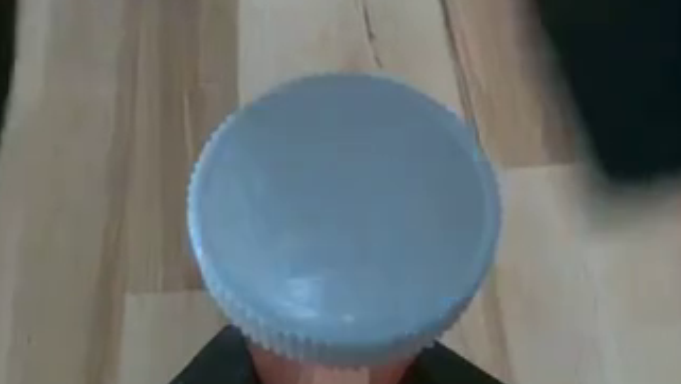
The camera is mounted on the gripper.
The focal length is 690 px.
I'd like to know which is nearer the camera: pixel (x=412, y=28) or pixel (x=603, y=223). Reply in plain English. Between pixel (x=412, y=28) and pixel (x=603, y=223), the one closer to the camera is pixel (x=603, y=223).
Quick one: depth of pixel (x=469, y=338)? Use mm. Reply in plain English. From where the picture was taken, pixel (x=469, y=338) is about 245 mm away.
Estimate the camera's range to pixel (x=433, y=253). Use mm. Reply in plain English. Relative to the camera, pixel (x=433, y=253) sits at a depth of 60 mm.
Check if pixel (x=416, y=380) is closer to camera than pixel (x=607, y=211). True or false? True.
